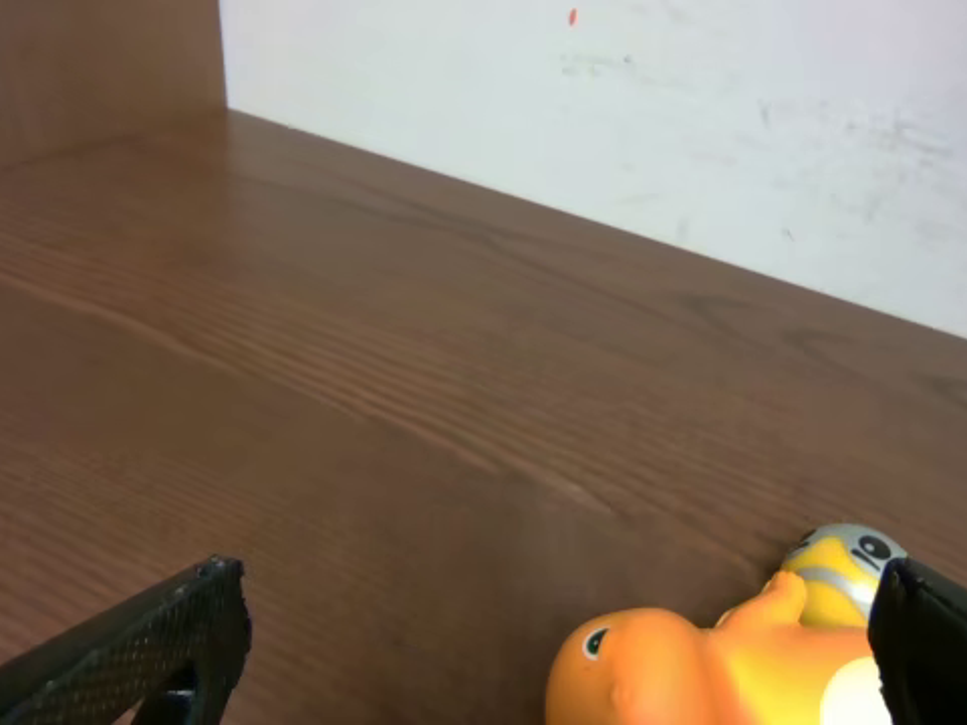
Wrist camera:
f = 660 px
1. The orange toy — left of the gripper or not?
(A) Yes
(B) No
B
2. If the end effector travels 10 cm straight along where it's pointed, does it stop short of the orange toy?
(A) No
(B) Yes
A
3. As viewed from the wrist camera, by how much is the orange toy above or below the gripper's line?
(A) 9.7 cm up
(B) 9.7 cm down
B
